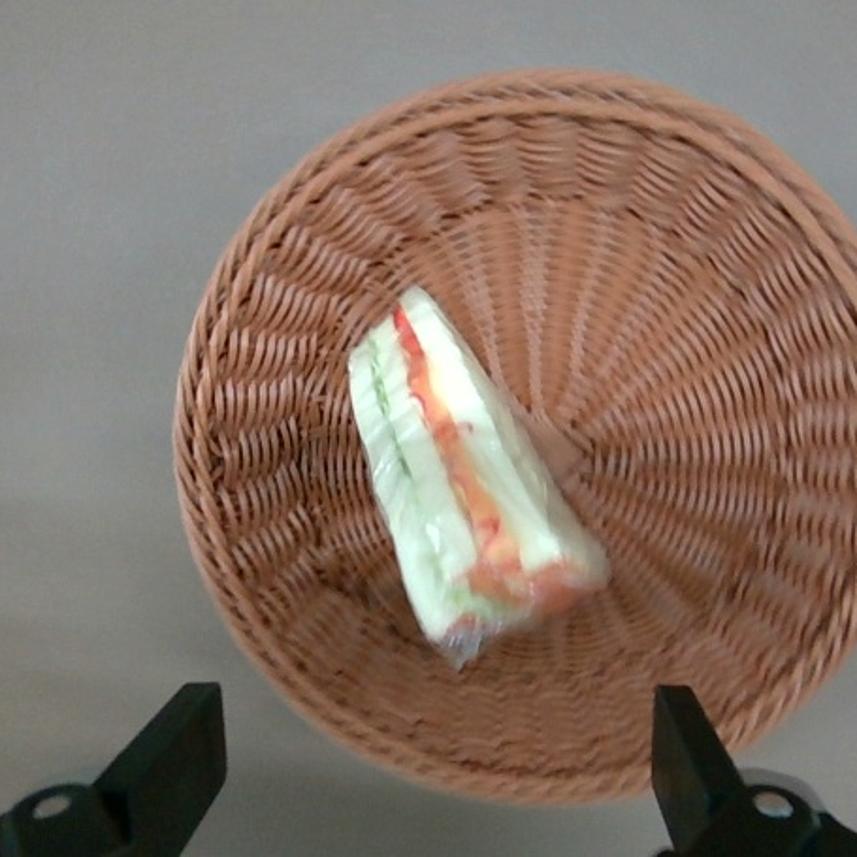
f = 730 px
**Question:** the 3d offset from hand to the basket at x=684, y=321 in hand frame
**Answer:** 93mm right, 86mm up and 166mm forward to reach the basket at x=684, y=321.

